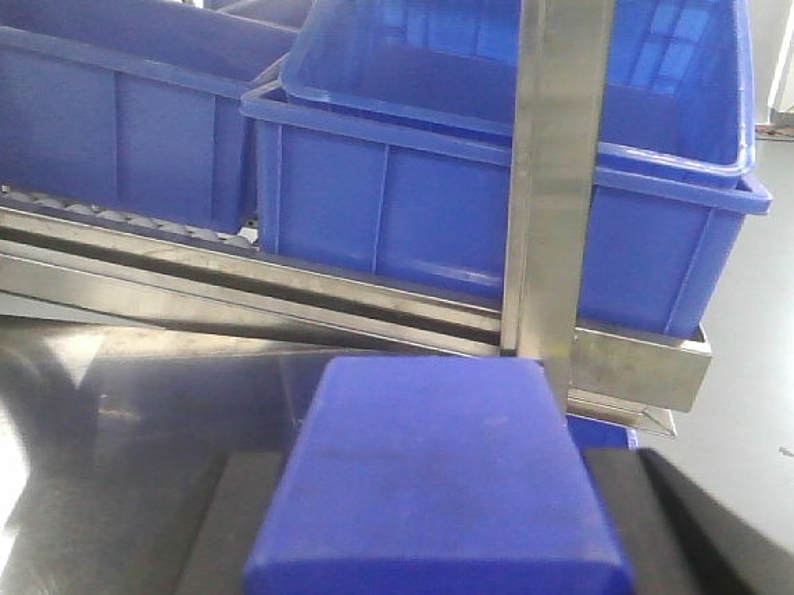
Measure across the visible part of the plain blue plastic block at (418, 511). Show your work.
True span ~ 3.9 cm
Edge pixels: (269, 511), (603, 511)
Apparent span = 603 - 269 = 334 px
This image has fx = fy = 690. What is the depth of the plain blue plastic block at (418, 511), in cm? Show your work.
Depth = focal length * true span / apparent span = 690 * 3.9 / 334 = 8.1 cm
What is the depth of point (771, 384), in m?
1.883
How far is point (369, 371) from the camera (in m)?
0.117
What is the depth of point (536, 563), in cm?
7.4
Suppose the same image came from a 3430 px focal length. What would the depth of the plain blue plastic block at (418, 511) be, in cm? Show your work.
Depth = focal length * true span / apparent span = 3430 * 3.9 / 334 = 40.1 cm
